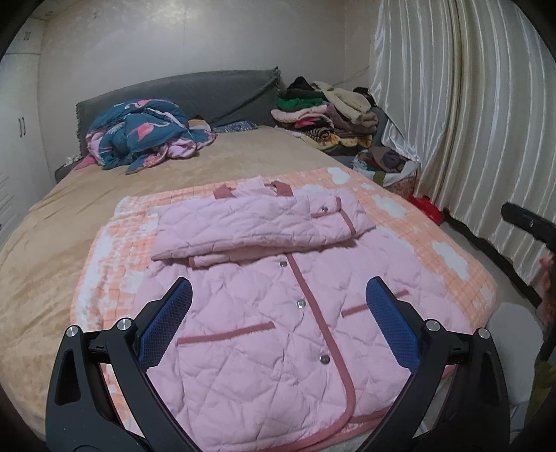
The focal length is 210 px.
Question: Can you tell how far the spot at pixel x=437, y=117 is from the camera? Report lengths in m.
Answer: 1.155 m

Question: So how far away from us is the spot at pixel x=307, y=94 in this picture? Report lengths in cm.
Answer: 168.7 cm

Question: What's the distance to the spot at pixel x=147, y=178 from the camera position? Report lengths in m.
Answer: 0.870 m

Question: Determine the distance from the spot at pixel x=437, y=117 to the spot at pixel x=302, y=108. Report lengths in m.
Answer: 1.153 m

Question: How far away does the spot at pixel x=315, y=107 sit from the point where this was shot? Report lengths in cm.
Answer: 166.0 cm

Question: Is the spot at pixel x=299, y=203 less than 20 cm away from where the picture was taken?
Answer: no

